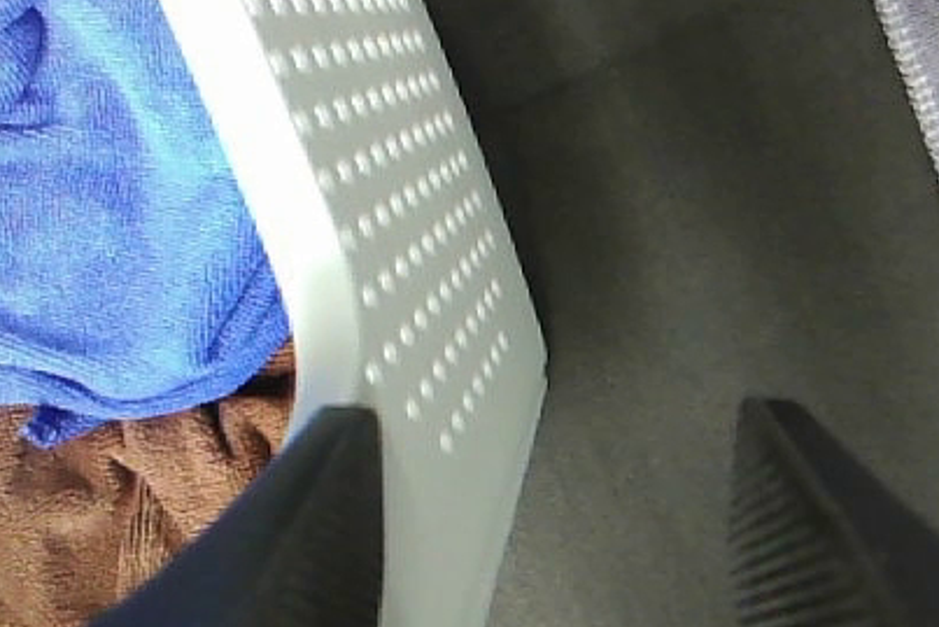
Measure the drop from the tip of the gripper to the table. To bring its tips level with the table, the hand must descend 19.6 centimetres.
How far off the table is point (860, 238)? Relative to the table, the height of point (860, 238) is 0.0 centimetres.
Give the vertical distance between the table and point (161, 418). Measured up from the table, point (161, 418) is at 6.1 centimetres.
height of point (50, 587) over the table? Point (50, 587) is 7.4 centimetres above the table.
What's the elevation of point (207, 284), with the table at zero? Measured up from the table, point (207, 284) is at 7.1 centimetres.
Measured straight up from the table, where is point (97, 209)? Point (97, 209) is 6.0 centimetres above the table.
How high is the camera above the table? The camera is 30.8 centimetres above the table.
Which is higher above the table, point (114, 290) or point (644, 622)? Of point (114, 290) and point (644, 622), point (114, 290) is higher.
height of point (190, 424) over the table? Measured up from the table, point (190, 424) is at 6.2 centimetres.
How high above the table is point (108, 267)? Measured up from the table, point (108, 267) is at 6.1 centimetres.
